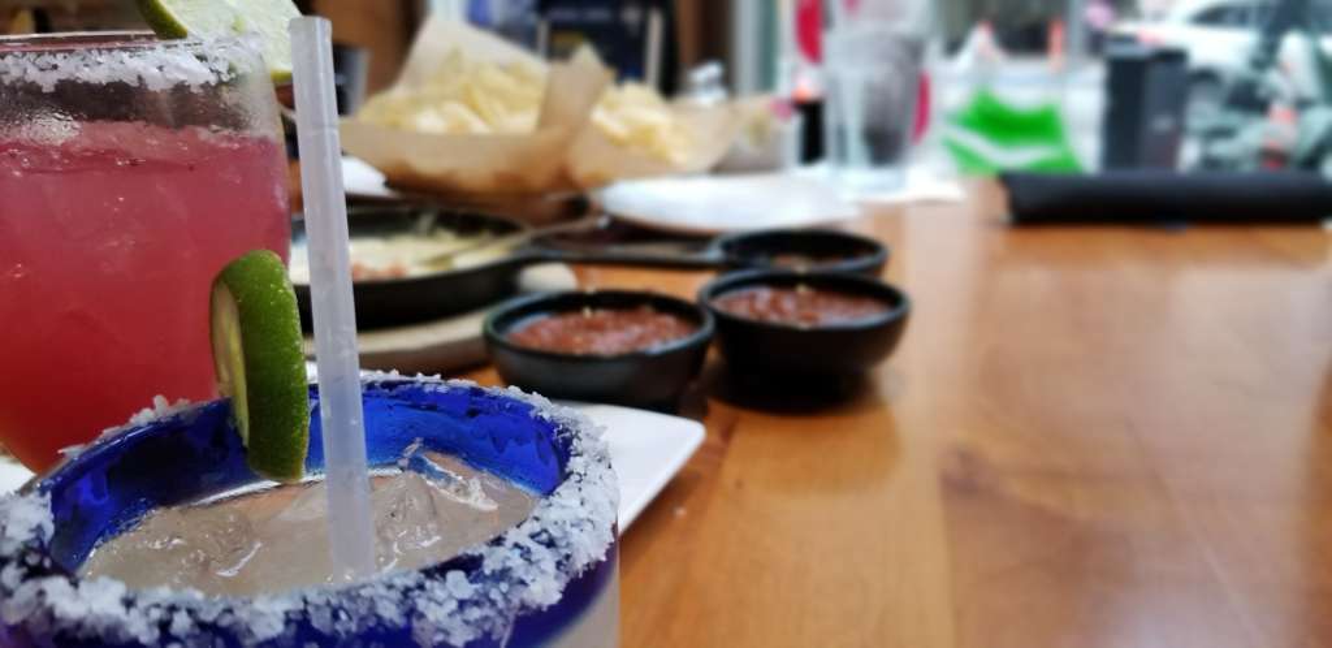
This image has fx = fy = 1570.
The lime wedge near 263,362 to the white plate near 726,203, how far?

Roughly 0.636 m.

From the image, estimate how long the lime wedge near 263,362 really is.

Roughly 0.047 m.

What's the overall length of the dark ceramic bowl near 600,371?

Roughly 0.076 m.

